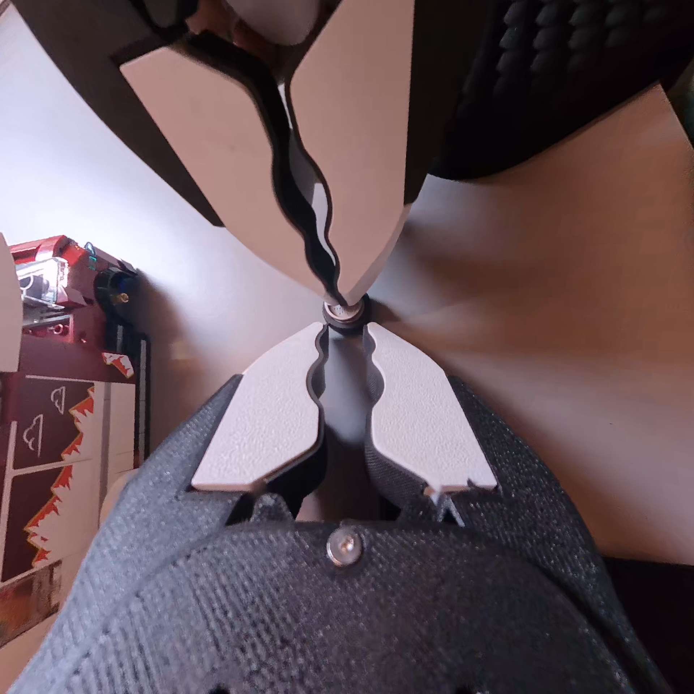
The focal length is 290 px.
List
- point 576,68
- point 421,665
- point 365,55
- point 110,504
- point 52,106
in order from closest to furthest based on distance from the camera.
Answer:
point 421,665 < point 365,55 < point 110,504 < point 576,68 < point 52,106

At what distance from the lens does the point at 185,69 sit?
0.207ft

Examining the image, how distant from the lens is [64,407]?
112 millimetres

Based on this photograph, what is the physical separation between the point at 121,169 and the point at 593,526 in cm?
31.8

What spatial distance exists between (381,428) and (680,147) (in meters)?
0.214

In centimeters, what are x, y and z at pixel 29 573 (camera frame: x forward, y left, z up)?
(9.4, 10.3, -7.3)

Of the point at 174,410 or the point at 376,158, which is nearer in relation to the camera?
the point at 376,158

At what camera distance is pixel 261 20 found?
0.241 ft

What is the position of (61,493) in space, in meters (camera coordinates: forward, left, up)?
(0.107, 0.105, -0.054)

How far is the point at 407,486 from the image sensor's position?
0.220ft

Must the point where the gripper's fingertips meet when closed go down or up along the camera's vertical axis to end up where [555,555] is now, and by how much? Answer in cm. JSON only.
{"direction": "down", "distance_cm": 4.7}

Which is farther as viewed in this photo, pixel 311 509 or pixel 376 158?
pixel 311 509

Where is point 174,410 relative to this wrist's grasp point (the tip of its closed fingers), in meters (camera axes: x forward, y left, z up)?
(0.007, 0.090, -0.042)

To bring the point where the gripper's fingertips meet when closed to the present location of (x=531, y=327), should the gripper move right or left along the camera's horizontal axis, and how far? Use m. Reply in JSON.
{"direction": "right", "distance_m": 0.089}

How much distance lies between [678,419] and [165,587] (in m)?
0.187

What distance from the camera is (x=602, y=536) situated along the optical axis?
0.390 ft

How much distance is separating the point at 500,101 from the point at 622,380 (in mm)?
145

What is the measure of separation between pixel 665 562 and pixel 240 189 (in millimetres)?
206

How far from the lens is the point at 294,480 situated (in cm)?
6.9

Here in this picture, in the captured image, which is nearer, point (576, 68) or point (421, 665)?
point (421, 665)

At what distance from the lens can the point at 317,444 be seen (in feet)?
0.236

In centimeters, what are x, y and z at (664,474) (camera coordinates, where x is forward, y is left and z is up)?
(12.1, -13.1, -5.3)

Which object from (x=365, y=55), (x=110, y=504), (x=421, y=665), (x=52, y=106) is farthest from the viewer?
(x=52, y=106)

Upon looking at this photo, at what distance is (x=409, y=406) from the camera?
84mm

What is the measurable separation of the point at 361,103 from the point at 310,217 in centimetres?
4.0

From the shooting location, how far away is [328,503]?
13.4 centimetres

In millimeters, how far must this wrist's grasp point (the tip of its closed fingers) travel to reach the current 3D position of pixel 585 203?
138
